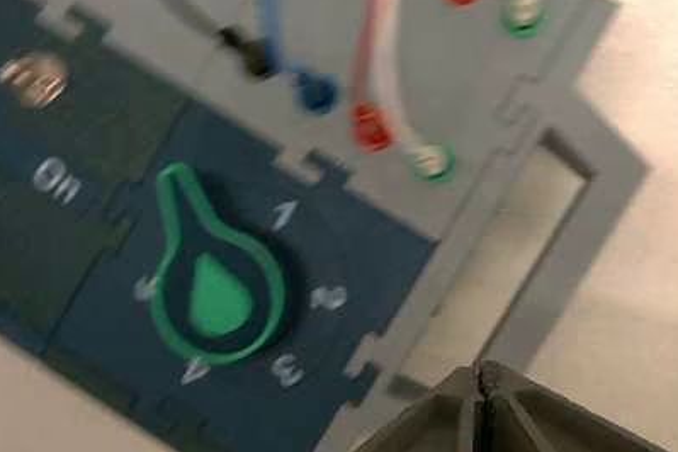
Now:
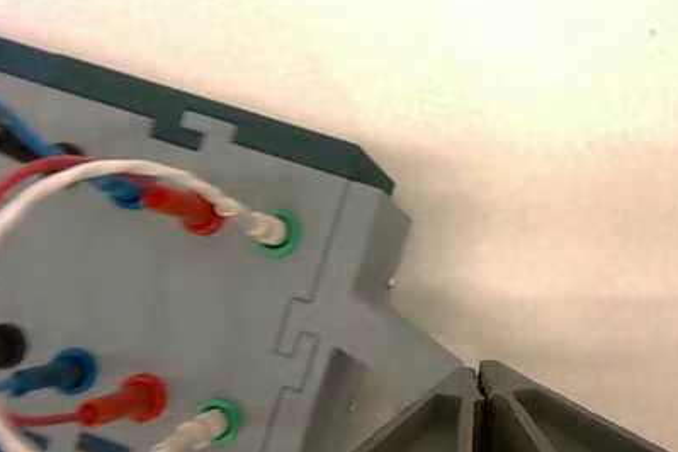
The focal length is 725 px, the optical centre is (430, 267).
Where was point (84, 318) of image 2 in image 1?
[334, 51]
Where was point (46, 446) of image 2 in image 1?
[282, 150]
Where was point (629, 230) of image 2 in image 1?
out of view
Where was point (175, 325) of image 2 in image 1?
[415, 75]
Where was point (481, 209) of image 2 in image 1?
[645, 72]
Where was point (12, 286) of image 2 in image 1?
[277, 10]
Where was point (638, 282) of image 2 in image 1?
out of view
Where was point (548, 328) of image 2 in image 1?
[677, 189]
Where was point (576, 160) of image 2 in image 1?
out of view
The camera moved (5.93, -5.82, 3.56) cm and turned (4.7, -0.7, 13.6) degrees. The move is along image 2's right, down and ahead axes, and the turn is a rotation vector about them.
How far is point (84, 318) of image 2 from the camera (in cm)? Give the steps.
In image 1: (334, 51)
Lens distortion: small
Without the rotation = (334, 51) rotated by (-4.7, 0.7, -13.6) degrees = (305, 141)
Shift in x = 305 - 84 = 221 px
Pixels from centre = 305 - 430 = -125 px
Depth = (focal length * move right - pixels from centre * move ahead) / shift = (725 * 5.93 - (-125) * 3.56) / 221 = (4299.25 - (-445)) / 221 = 4744.25 / 221 = 21.5 cm
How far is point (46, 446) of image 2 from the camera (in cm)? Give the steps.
In image 1: (282, 150)
Lens distortion: small
Without the rotation = (282, 150) rotated by (-4.7, 0.7, -13.6) degrees = (276, 247)
Shift in x = 276 - 46 = 230 px
Pixels from centre = 276 - 430 = -154 px
Depth = (focal length * move right - pixels from centre * move ahead) / shift = (725 * 5.93 - (-154) * 3.56) / 230 = (4299.25 - (-548.24)) / 230 = 4847.49 / 230 = 21.1 cm
